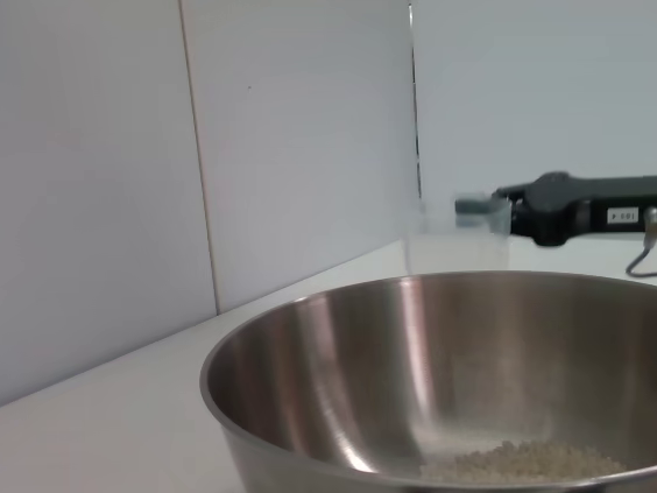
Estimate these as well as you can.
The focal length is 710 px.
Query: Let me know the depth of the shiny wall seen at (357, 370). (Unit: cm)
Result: 38.7
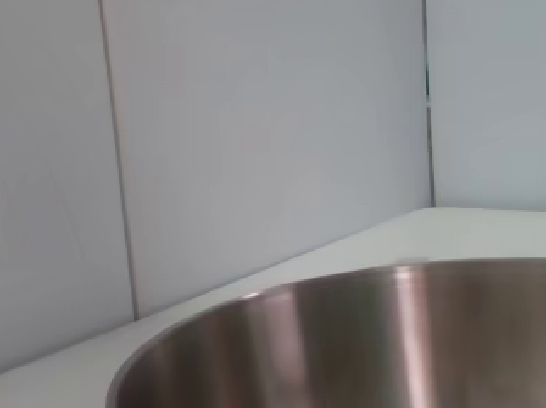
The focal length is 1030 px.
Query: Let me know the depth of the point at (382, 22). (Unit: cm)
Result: 89.5
